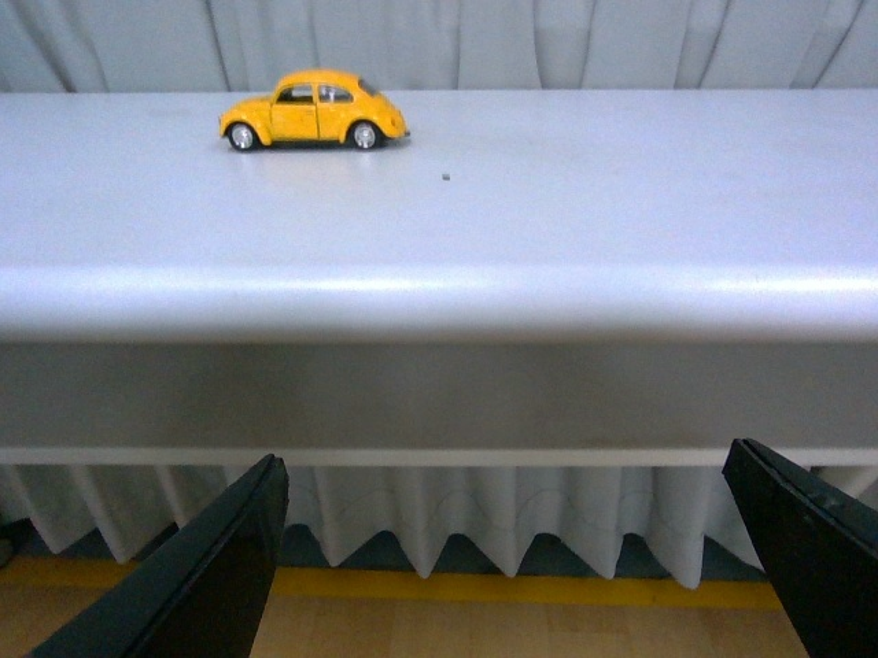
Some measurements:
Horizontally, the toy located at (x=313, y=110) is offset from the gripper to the left.
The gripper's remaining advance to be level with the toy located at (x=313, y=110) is 13 in.
